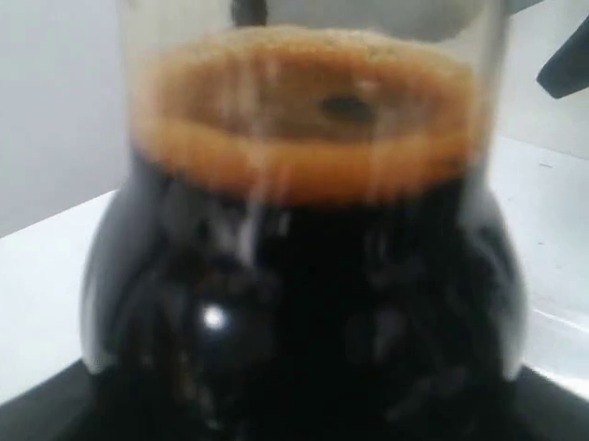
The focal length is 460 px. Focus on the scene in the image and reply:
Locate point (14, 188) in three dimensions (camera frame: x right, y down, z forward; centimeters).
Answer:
(-29.1, -3.4, 47.9)

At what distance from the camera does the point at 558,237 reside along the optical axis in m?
0.475

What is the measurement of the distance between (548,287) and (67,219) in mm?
493

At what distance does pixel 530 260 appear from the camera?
17.51 inches

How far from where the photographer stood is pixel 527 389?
0.075 m

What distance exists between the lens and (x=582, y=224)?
497mm

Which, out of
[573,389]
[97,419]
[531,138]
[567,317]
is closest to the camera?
[97,419]

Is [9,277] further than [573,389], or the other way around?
[9,277]

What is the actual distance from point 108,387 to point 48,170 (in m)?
0.499

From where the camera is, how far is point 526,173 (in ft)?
1.943

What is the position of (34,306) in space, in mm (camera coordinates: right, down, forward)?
(-225, 74, 404)

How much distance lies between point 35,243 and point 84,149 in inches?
4.81

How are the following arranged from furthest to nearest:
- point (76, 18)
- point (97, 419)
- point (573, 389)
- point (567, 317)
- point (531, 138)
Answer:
point (531, 138) > point (76, 18) > point (567, 317) > point (573, 389) > point (97, 419)

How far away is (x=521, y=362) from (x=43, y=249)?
0.444 metres

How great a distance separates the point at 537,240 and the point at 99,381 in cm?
48.1

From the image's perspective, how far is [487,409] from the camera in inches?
2.80

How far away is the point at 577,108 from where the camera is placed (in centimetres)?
64.4

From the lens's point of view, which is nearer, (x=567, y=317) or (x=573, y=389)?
(x=573, y=389)

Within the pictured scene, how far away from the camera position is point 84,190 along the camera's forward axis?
21.52 inches

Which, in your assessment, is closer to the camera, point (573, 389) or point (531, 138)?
point (573, 389)

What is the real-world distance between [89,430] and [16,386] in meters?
0.340

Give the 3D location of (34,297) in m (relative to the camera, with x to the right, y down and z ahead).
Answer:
(-0.231, 0.068, 0.413)

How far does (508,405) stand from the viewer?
7.0 centimetres
